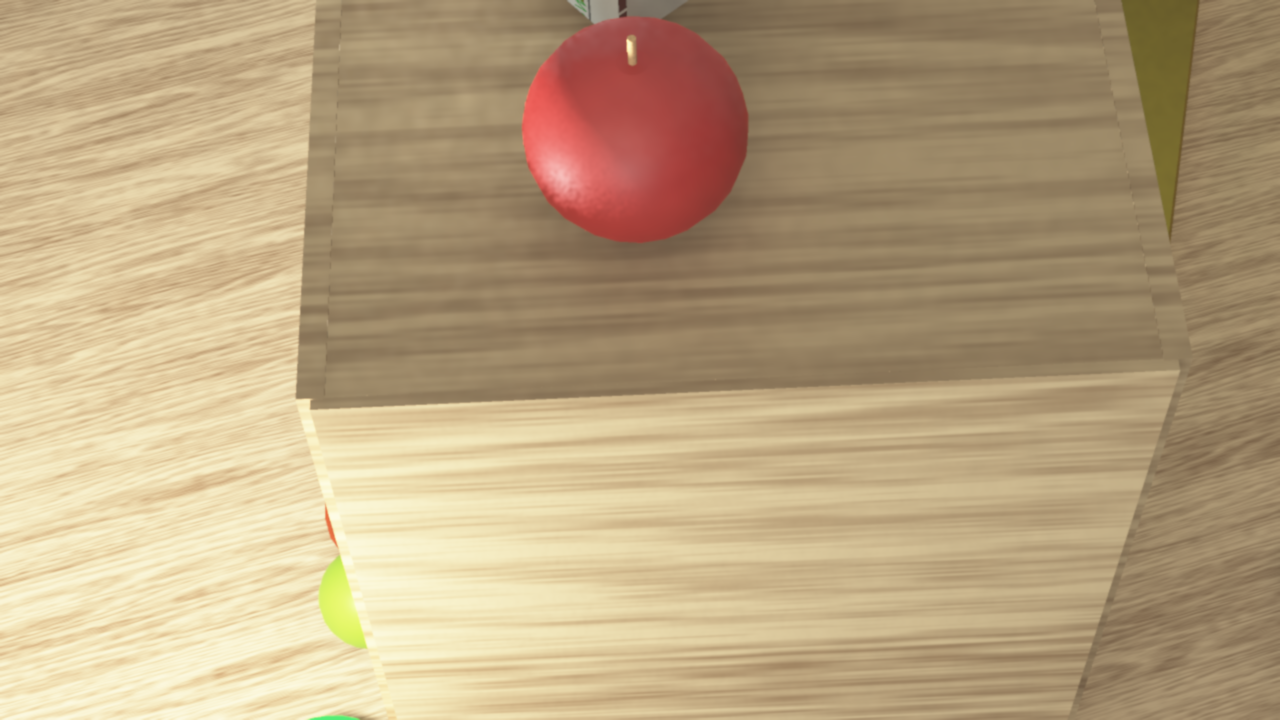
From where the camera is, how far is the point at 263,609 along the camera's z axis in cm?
143.1

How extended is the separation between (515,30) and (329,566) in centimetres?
71.7

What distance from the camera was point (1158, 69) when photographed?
1.632 meters

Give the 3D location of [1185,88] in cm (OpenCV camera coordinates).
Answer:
(38.8, -19.3, 162.2)

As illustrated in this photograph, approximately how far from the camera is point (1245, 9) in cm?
167.6

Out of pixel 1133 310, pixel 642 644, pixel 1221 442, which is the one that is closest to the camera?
pixel 1133 310

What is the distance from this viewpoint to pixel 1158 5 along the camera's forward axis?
166.4 centimetres

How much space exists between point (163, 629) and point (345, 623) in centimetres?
13.1

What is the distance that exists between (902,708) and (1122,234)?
24.1 cm

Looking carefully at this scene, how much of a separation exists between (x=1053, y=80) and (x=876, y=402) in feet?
0.418

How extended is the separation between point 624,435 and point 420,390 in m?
0.063

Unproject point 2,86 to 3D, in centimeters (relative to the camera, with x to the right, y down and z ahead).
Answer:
(-46.6, -20.0, 166.7)

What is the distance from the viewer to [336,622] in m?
1.378

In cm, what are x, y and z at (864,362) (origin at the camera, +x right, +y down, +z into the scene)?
(6.5, 0.1, 66.1)

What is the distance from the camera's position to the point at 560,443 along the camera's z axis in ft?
2.225

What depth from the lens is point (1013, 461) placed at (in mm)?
698

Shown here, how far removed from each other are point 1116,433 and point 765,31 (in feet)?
0.556

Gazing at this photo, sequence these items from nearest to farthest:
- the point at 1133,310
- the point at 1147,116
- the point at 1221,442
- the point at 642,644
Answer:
1. the point at 1133,310
2. the point at 642,644
3. the point at 1221,442
4. the point at 1147,116

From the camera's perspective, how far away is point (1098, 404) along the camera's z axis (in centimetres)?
67.1

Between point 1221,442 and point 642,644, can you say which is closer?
point 642,644

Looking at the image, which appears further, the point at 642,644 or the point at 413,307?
the point at 642,644

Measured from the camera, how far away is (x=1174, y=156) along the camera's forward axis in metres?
1.589
